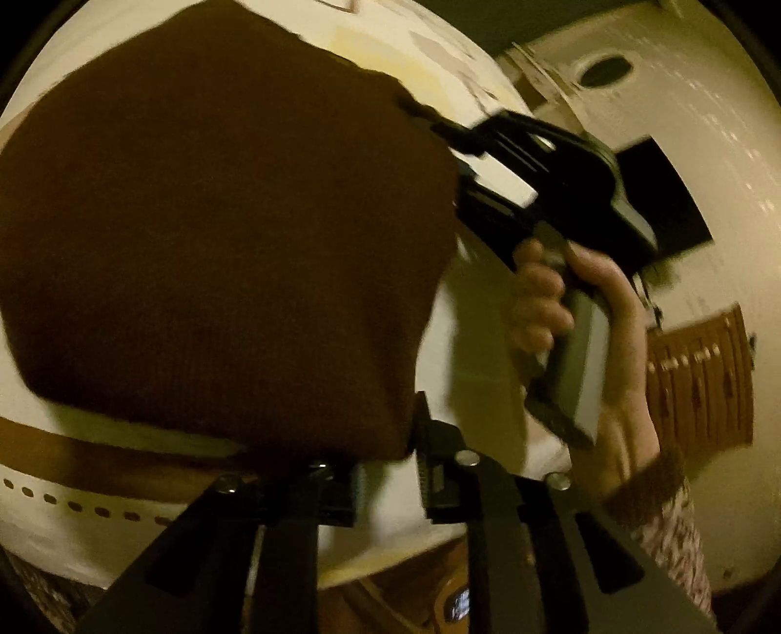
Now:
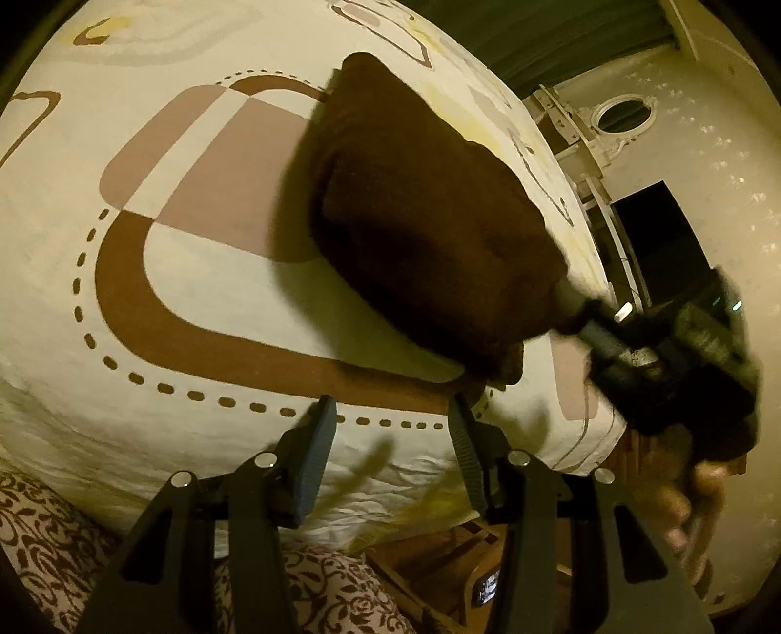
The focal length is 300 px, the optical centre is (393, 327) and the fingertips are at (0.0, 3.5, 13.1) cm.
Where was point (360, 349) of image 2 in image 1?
[89, 425]
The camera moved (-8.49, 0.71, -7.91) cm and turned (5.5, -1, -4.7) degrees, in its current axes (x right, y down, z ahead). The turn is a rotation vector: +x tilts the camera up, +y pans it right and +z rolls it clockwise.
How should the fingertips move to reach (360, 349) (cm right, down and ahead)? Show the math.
In image 1: (89, 425)
Lens distortion: too large to triangulate
Depth ≈ 13.8 cm
Right of the camera = (x − centre x) × depth / focal length = (360 − 393) × 13.8 / 300 = -1.5 cm
Down from the camera = (y − centre y) × depth / focal length = (349 − 327) × 13.8 / 300 = 1.0 cm
Offset = (right, down, depth) − fingertips = (-1.5, 1.0, 13.8) − (0.0, 3.5, 13.1) = (-1.5, -2.5, 0.7) cm
Is that point where the fingertips would close? no
